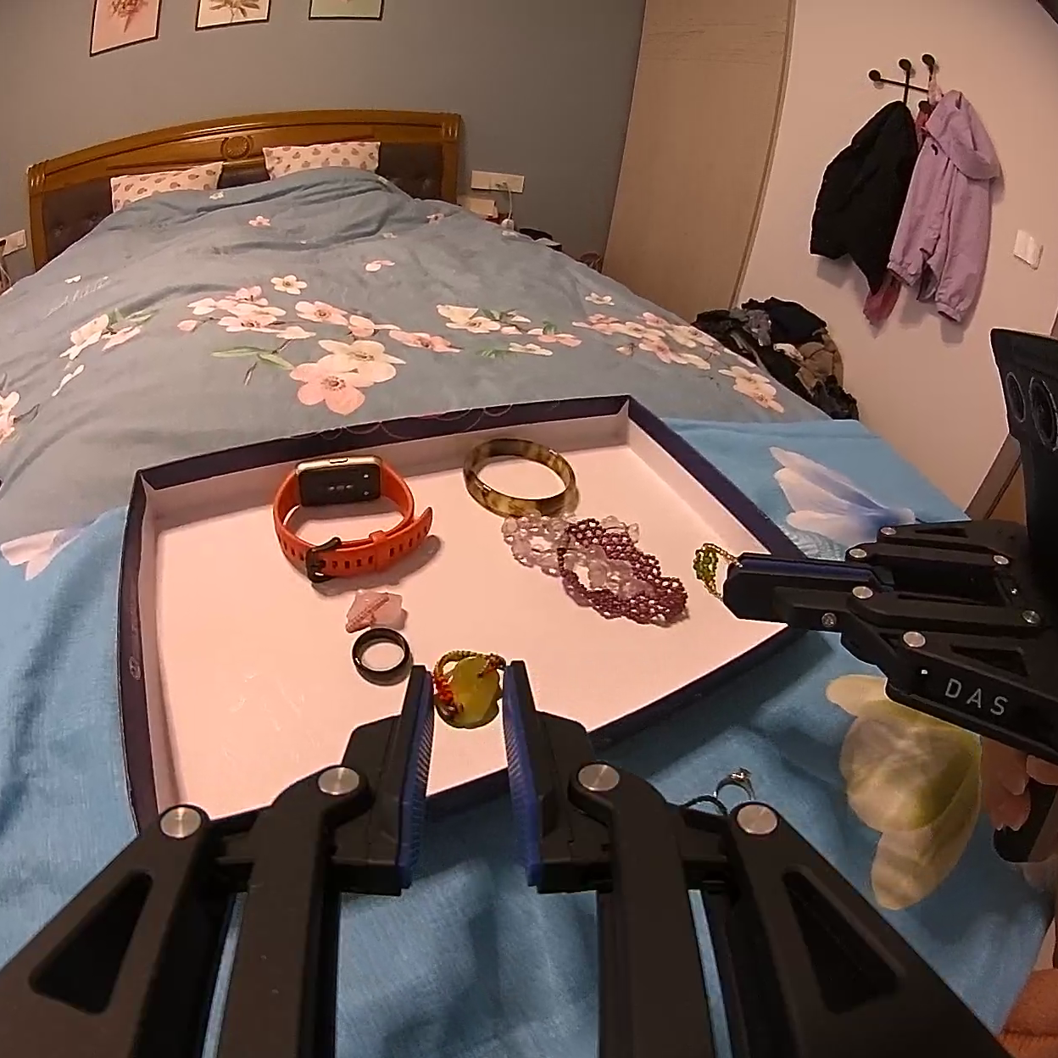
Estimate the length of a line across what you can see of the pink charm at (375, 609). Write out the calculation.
Physical span ≈ 2.3 cm
Edges: (347, 612), (404, 607)
Apparent span = √((404 - 347)² + (612 - 607)²) = 57 px
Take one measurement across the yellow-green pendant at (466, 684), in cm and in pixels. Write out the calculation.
Physical span ≈ 2.0 cm
Edges: (462, 729), (470, 650)
Apparent span = √((470 - 462)² + (729 - 650)²) = 79 px
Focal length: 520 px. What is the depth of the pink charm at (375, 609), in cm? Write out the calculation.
Depth = focal length · physical span / apparent span = 520 · 2.3 / 57 = 21.0 cm
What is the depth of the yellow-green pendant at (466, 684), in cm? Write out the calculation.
Depth = focal length · physical span / apparent span = 520 · 2.0 / 79 = 13.2 cm
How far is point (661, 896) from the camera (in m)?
0.05
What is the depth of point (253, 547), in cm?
23.0
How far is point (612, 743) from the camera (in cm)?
17.3
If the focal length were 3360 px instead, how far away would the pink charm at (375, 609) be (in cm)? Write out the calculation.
Depth = focal length · physical span / apparent span = 3360 · 2.3 / 57 = 135.6 cm
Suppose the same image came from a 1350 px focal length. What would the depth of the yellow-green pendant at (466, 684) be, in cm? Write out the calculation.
Depth = focal length · physical span / apparent span = 1350 · 2.0 / 79 = 34.2 cm
